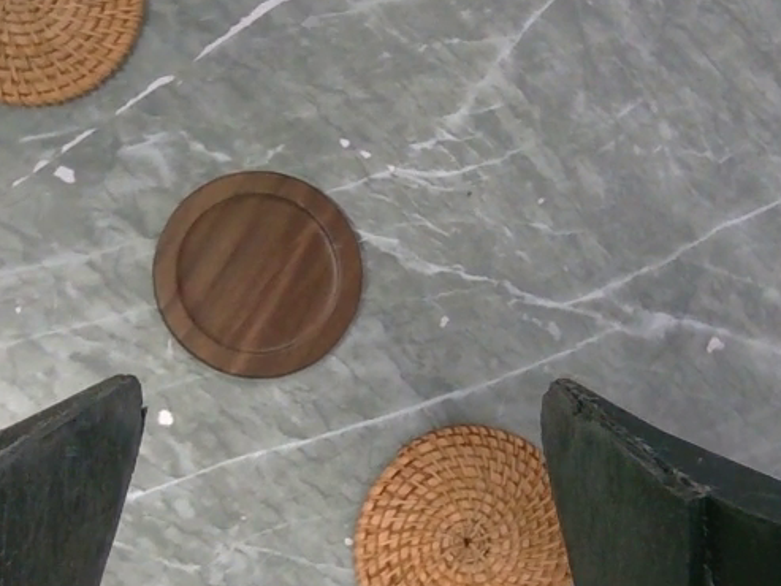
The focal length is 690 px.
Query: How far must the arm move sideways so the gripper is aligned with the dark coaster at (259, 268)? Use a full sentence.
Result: Lining my fingers up with the dark coaster at (259, 268) takes a sideways move of 4.2 cm left.
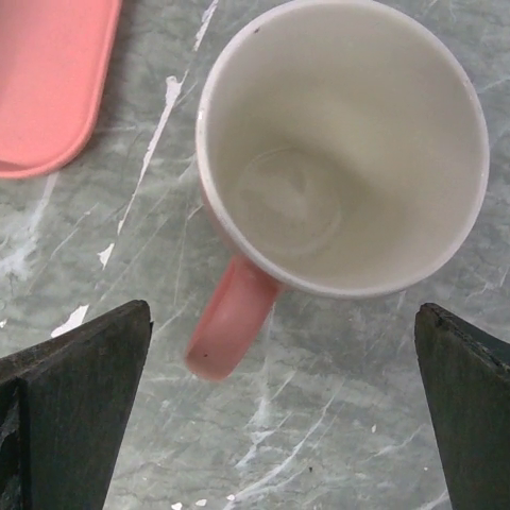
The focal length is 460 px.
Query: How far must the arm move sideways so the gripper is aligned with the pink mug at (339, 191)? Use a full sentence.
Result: Lining my fingers up with the pink mug at (339, 191) takes a sideways move of 2.5 cm right.
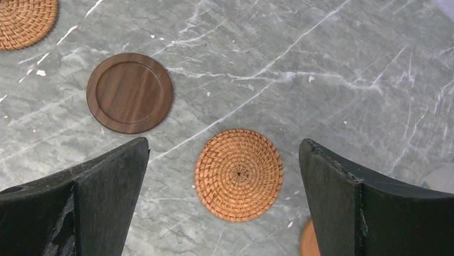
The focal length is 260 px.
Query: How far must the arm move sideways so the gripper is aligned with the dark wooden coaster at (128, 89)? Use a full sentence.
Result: Lining my fingers up with the dark wooden coaster at (128, 89) takes a sideways move of 10.9 cm left.
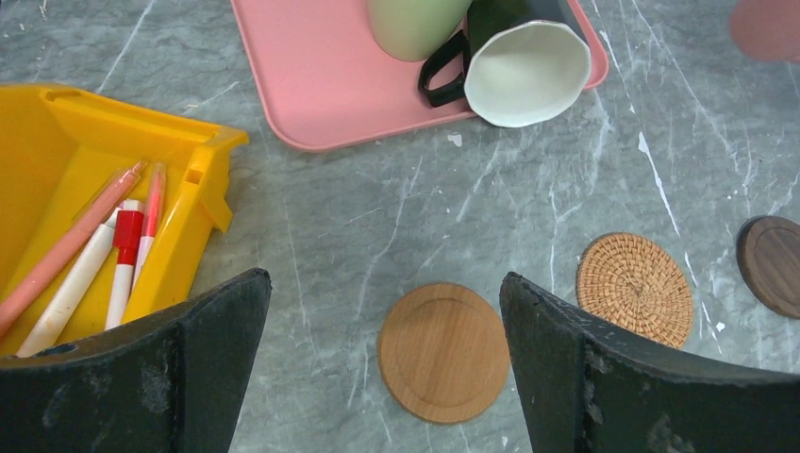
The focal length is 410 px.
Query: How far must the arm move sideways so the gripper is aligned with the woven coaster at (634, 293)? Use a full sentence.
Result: Lining my fingers up with the woven coaster at (634, 293) takes a sideways move of 18.7 cm right.
